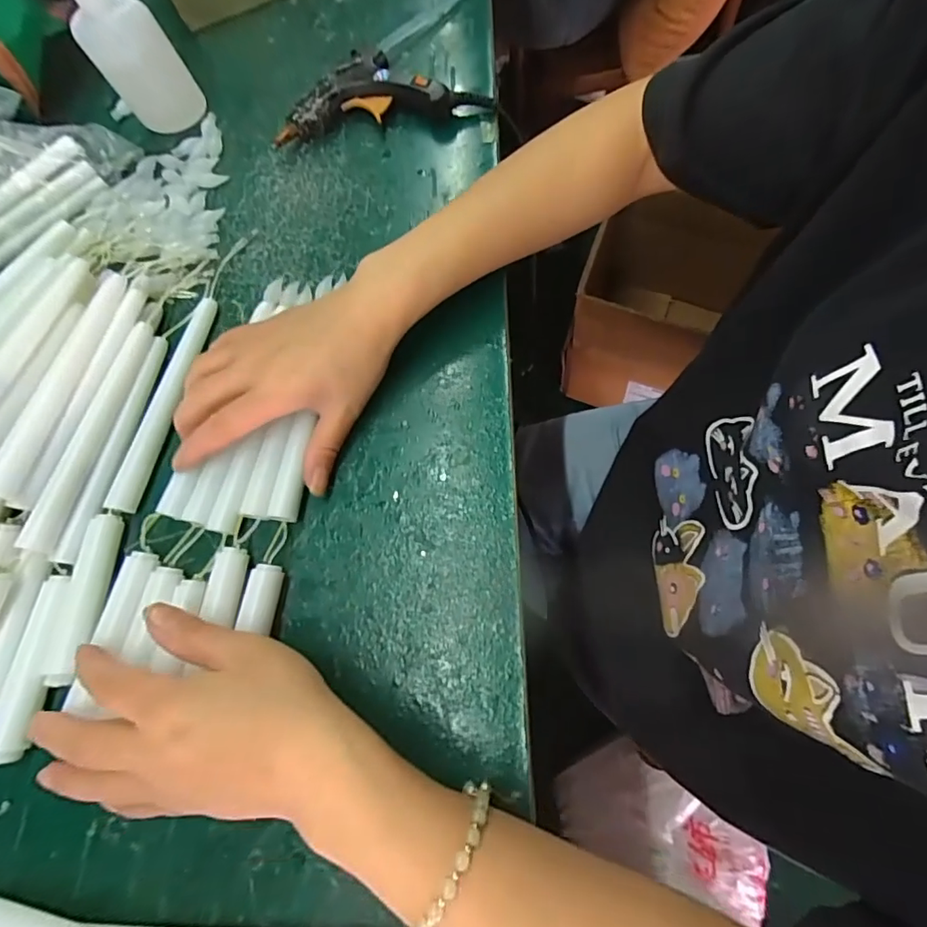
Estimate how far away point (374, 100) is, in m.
0.40
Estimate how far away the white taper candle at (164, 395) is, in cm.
32.6
